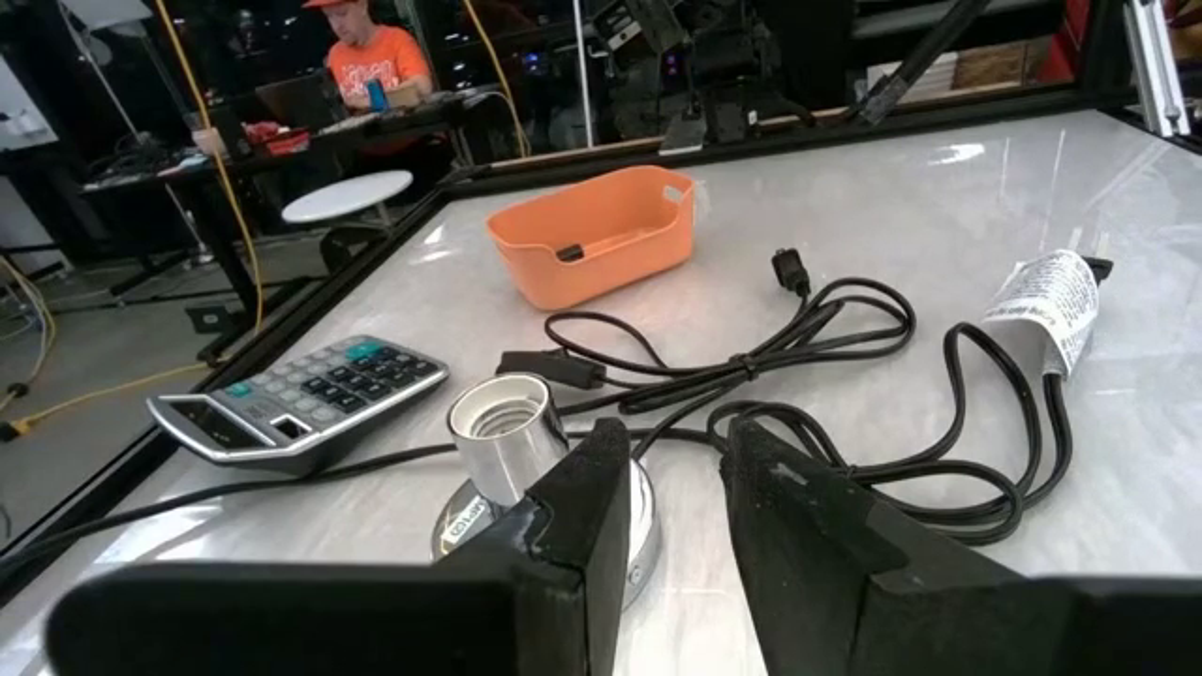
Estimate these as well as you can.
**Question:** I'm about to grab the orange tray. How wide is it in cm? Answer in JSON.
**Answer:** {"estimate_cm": 14.7}

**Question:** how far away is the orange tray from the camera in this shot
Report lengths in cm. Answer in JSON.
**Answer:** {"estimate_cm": 53.6}

